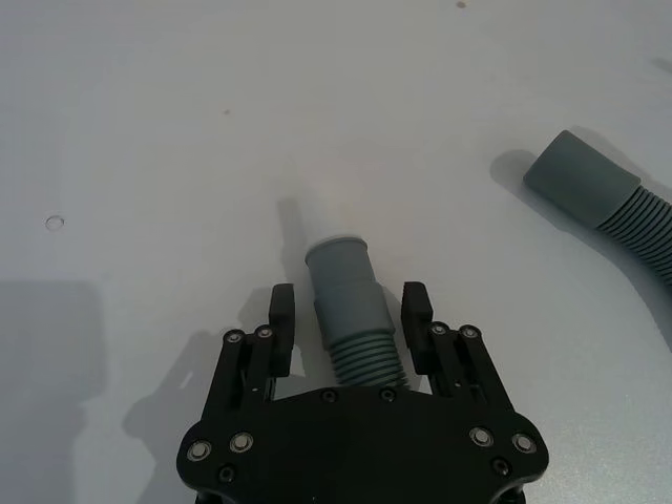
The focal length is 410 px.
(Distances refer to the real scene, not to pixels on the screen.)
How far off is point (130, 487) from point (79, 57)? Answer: 18.3 cm
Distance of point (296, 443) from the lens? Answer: 9.8 cm
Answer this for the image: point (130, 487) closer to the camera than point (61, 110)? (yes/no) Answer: yes
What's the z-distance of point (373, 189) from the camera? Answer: 18.5 cm
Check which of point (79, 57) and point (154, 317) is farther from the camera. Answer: point (79, 57)
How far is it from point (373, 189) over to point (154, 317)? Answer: 10.4 cm
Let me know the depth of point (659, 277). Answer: 19.5 cm
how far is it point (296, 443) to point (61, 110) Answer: 17.2 cm
